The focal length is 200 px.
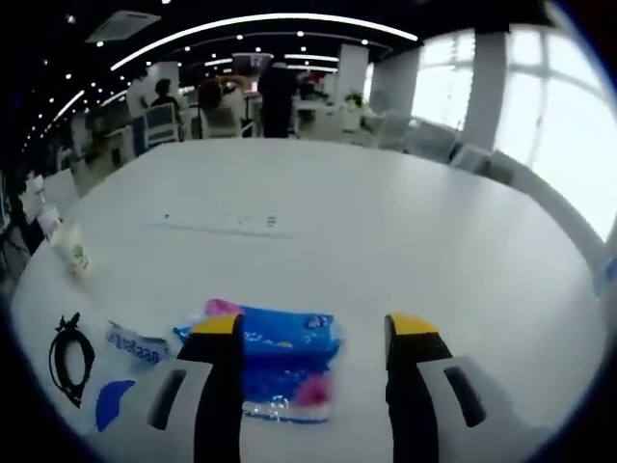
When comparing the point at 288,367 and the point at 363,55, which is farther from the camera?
the point at 363,55

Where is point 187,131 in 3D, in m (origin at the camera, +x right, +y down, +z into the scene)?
(-2.112, -1.617, 2.702)

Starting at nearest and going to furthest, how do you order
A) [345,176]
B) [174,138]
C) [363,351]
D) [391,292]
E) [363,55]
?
[363,351] → [391,292] → [345,176] → [174,138] → [363,55]

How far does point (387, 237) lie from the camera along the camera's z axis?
0.30 m

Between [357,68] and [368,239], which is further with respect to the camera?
[357,68]

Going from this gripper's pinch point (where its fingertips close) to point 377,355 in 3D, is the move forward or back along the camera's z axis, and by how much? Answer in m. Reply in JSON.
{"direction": "forward", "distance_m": 0.031}

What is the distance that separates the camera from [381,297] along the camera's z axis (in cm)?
21.5

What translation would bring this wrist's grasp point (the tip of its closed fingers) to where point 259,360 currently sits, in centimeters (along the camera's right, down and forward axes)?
(-5.2, 4.6, 0.1)

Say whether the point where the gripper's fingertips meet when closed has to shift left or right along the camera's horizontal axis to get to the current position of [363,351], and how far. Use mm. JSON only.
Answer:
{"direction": "right", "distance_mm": 37}

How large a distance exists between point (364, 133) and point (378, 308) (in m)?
2.72

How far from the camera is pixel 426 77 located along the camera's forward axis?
255.7 cm

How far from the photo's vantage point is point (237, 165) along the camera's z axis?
502mm

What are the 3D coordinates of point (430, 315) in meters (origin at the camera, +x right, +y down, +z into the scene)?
(0.136, 0.102, 0.193)

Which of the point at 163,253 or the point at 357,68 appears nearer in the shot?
the point at 163,253

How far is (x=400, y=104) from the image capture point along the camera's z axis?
11.925 feet

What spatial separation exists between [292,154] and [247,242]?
0.41 m

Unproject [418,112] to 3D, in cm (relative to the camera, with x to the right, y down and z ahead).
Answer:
(200.3, -217.8, 304.6)

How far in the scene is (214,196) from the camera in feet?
1.20

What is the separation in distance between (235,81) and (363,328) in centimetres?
226.2

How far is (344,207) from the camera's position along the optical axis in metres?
0.36

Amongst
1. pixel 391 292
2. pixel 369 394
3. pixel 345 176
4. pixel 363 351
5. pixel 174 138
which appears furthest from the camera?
pixel 174 138

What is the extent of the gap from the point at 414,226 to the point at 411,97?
14.106 ft

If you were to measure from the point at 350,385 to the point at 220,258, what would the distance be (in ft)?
0.69

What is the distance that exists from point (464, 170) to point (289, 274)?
108.4 cm

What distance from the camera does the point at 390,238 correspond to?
303 mm

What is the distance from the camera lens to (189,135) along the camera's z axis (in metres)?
2.74

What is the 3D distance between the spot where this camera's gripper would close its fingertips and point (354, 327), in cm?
7.7
